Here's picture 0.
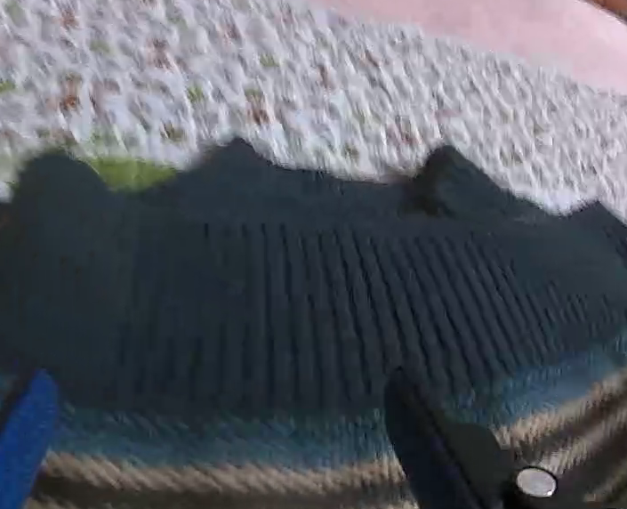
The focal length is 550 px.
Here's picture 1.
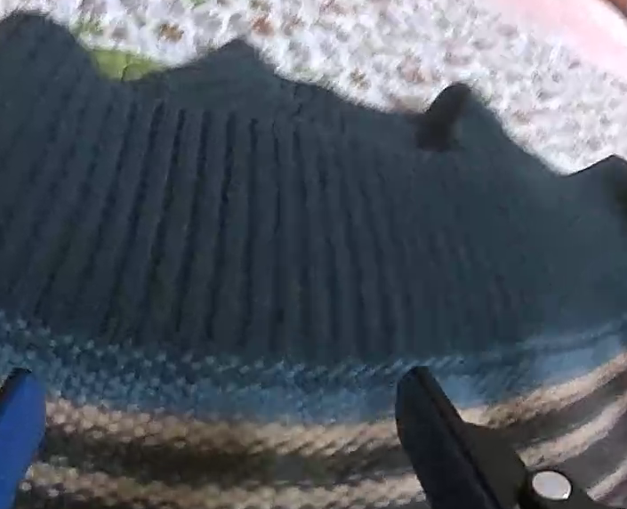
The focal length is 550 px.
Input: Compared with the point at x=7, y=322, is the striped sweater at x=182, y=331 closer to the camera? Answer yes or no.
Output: no
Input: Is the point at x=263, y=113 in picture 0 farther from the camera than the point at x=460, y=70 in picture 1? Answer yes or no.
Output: no
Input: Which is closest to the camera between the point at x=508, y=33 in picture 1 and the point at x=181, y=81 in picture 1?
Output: the point at x=181, y=81 in picture 1
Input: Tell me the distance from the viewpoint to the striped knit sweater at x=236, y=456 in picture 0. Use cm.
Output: 16.9 centimetres
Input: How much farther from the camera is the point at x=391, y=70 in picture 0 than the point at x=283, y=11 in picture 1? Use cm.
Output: 10.8 centimetres
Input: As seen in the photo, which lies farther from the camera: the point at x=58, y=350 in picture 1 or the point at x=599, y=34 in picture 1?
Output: the point at x=599, y=34 in picture 1
